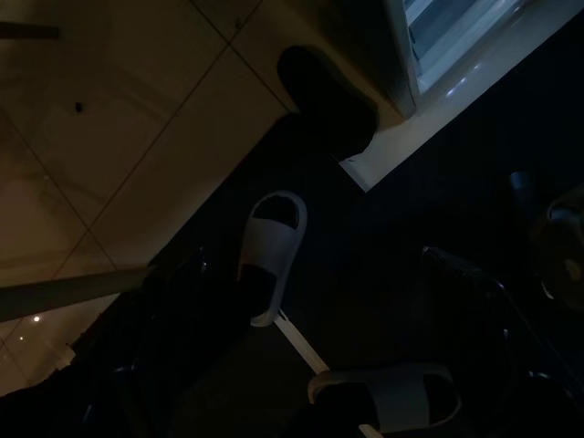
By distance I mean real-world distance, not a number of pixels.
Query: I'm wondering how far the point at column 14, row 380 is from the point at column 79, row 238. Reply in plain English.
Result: The point at column 79, row 238 and the point at column 14, row 380 sit about 40 centimeters from each other.
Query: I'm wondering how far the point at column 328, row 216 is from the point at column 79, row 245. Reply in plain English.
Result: The point at column 79, row 245 and the point at column 328, row 216 sit about 57 centimeters from each other.
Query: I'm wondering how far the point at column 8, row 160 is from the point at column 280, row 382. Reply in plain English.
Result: The point at column 280, row 382 and the point at column 8, row 160 sit about 82 centimeters from each other.
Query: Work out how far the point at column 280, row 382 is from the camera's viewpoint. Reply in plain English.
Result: The distance between the lens and the point at column 280, row 382 is 67 centimeters.
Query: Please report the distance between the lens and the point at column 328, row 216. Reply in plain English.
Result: The distance from the camera to the point at column 328, row 216 is 63 centimeters.
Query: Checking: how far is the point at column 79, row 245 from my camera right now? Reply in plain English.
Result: The distance from the camera to the point at column 79, row 245 is 82 centimeters.
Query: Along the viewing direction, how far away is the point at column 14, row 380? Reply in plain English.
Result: The depth of the point at column 14, row 380 is 88 centimeters.
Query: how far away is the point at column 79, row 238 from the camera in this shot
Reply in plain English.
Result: The photo places the point at column 79, row 238 at a depth of 82 centimeters.
